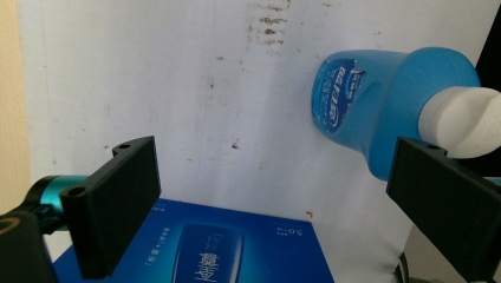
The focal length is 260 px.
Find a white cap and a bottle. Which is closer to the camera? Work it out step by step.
White cap: at (460, 118), depth ≈ 10.9 cm
Bottle: at (389, 94), depth ≈ 13.9 cm
Compare the depths: 10.9 < 13.9
Answer: white cap
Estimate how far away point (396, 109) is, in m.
0.137
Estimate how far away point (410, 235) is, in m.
0.356
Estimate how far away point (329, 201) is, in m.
0.337
